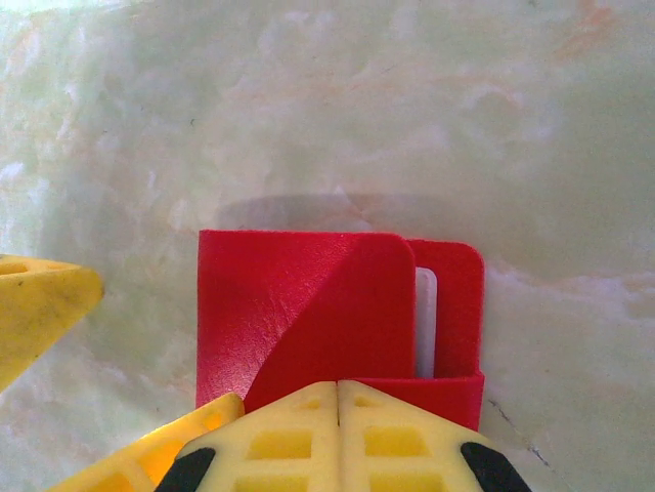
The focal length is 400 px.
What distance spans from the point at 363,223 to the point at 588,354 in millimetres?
60

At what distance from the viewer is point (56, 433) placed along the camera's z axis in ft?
0.617

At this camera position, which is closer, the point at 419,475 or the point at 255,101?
the point at 419,475

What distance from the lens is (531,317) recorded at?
3.55 inches

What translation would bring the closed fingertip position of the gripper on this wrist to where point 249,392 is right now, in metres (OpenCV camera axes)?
(-0.025, 0.004, 0.019)

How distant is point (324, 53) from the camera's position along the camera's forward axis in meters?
0.114

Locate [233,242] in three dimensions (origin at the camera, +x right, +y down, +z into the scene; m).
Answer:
(-0.027, -0.001, 0.113)

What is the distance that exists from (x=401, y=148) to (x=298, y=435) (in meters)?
0.072

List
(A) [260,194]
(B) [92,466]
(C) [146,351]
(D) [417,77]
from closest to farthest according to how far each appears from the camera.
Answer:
(B) [92,466], (D) [417,77], (A) [260,194], (C) [146,351]

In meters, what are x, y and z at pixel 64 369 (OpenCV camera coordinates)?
(-0.123, 0.057, 0.183)

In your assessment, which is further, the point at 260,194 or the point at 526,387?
the point at 260,194

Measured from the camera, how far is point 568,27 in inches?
3.36

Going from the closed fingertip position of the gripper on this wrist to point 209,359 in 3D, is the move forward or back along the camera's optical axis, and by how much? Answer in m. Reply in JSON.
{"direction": "forward", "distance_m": 0.027}

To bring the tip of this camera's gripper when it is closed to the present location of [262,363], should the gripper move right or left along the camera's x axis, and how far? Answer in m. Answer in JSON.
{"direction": "left", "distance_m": 0.020}

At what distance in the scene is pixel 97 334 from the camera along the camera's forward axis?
170mm

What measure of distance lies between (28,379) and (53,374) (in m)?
0.025

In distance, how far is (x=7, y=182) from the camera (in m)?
0.205

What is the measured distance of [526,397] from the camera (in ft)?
0.298

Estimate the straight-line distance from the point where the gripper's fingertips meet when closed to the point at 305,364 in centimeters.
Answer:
1.4

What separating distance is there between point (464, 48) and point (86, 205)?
0.528 feet

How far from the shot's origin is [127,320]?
160mm

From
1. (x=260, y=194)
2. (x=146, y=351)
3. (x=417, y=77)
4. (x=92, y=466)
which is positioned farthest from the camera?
(x=146, y=351)

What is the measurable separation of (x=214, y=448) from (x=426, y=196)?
73mm

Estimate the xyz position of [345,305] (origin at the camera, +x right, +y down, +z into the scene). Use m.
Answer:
(0.004, 0.014, 0.096)

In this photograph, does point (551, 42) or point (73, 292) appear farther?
point (73, 292)

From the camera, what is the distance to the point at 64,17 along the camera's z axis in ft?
0.581

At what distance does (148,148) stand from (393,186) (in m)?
0.100
